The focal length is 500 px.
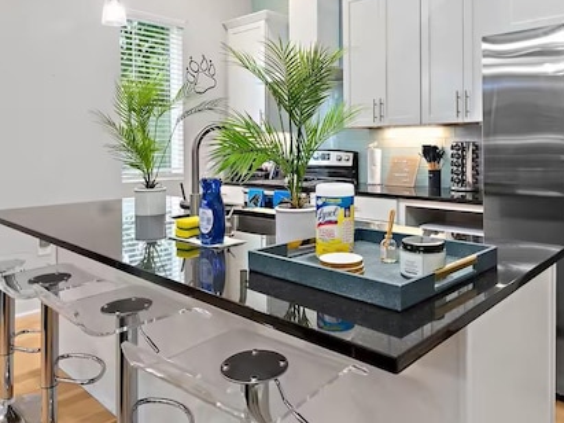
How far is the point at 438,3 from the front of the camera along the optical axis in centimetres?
323

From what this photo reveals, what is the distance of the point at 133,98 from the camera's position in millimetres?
2049

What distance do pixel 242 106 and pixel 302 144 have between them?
3478 millimetres

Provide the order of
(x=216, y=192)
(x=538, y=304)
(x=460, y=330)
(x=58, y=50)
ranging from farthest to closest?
(x=58, y=50)
(x=216, y=192)
(x=538, y=304)
(x=460, y=330)

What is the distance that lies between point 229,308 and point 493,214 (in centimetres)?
193

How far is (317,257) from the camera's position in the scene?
1223 mm

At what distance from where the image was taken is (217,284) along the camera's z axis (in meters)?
1.20

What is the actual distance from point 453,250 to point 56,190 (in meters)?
3.48

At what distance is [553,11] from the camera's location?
2.37 meters

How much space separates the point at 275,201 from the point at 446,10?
178 cm

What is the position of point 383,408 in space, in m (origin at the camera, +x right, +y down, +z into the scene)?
(0.24, 0.46, 1.18)

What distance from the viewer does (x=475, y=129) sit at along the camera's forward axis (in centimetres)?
342

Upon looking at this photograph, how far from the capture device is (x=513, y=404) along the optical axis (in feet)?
4.07

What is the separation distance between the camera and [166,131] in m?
4.63

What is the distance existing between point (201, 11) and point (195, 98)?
82cm

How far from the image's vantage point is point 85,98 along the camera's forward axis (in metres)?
4.06

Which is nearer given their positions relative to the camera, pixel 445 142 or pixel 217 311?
pixel 217 311

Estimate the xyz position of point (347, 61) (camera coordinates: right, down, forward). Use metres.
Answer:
(0.51, -1.17, 3.83)

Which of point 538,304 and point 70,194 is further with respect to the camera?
point 70,194

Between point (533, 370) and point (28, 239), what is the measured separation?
11.8 feet

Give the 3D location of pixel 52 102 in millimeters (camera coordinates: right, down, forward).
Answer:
(-1717, -825, 3887)

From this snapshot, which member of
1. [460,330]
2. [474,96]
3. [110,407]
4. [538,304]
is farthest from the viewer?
[474,96]

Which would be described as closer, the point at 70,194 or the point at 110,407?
the point at 110,407
